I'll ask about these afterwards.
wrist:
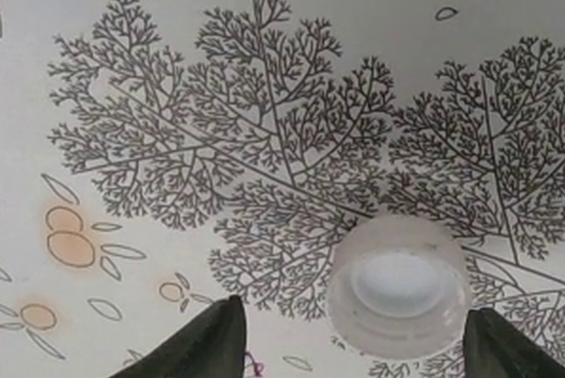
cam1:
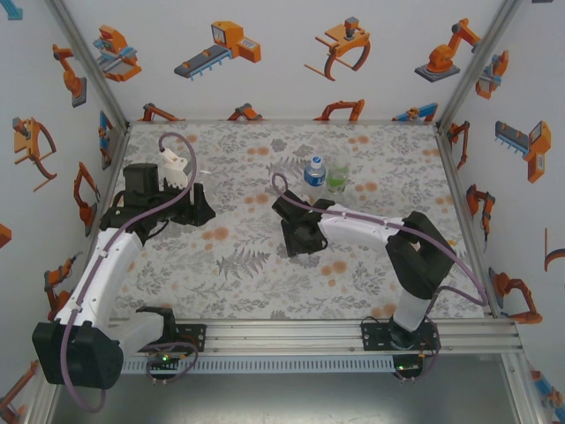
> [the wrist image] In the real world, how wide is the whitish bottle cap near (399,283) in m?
0.030 m
